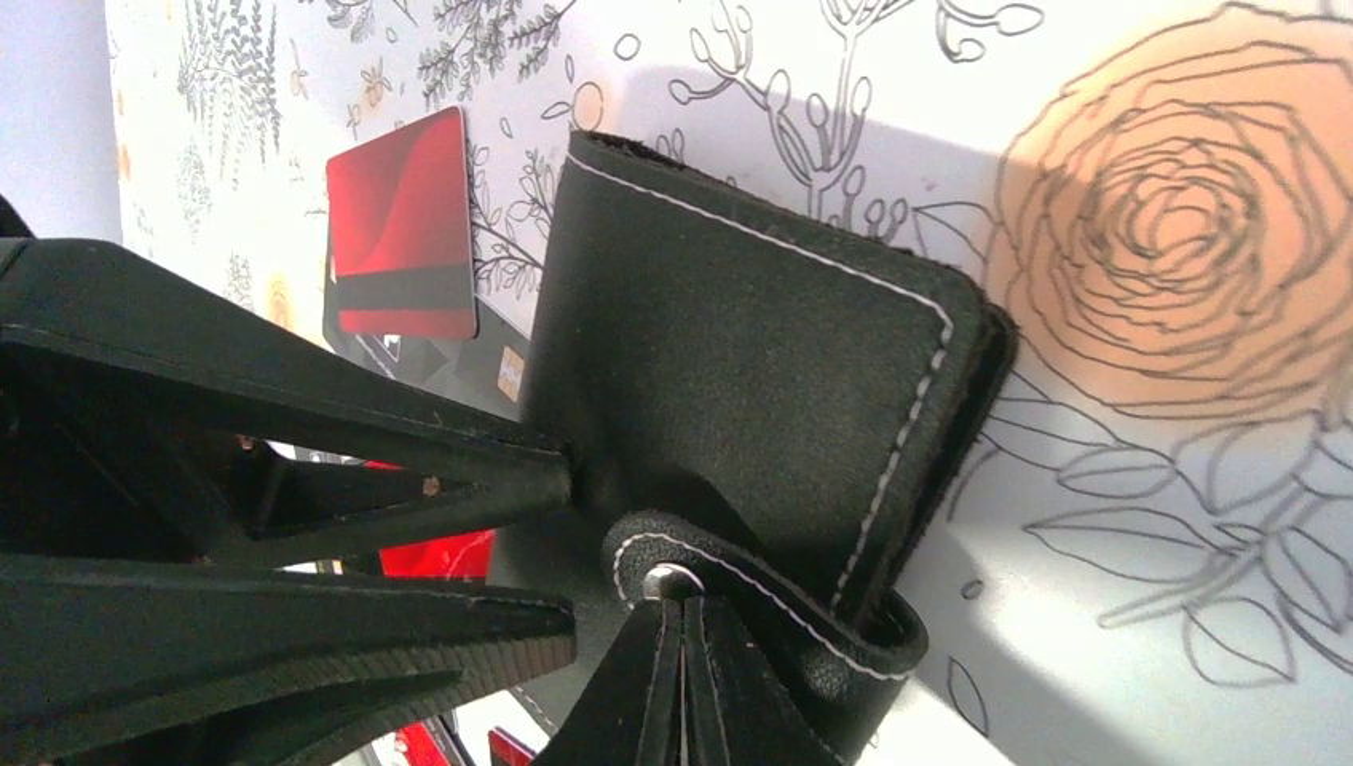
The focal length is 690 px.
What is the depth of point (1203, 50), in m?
0.06
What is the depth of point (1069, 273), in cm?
7.5
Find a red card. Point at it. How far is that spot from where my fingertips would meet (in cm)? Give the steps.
Where the fingertips would meet: at (693, 632), depth ≈ 9.5 cm
Red card: at (401, 264), depth ≈ 18.8 cm
Forward = object depth - fingertip depth = 18.8 - 9.5 = 9.3 cm
Right of the fingertips ≈ -7.8 cm
Down from the fingertips ≈ -6.8 cm
Total distance = √(forward² + right² + down²) = √(9.3² + (-7.8)² + (-6.8)²) = 13.9 cm
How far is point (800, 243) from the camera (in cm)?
7.9
